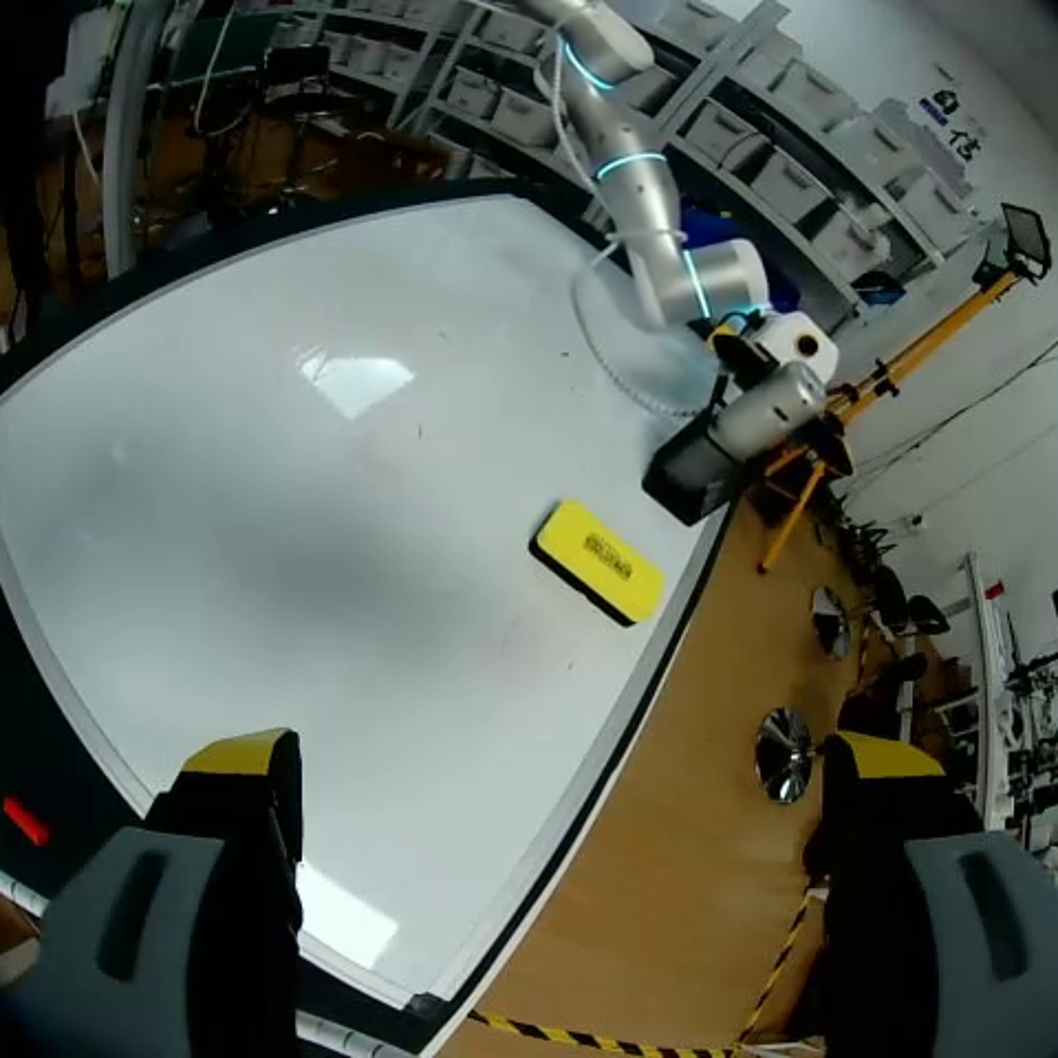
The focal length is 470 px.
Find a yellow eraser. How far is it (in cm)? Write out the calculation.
Position in the image: (598, 560)
Opposite edges: (544, 517), (655, 611)
Size in pixels = √((655 - 544)² + (611 - 517)²) = 145 px
Physical size ≈ 11.6 cm
Distance from the camera = focal length × physical size / size in pixels = 470 × 11.6 / 145 = 37.6 cm
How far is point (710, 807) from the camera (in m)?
1.230
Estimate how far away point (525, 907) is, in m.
0.236
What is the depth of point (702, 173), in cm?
153.0
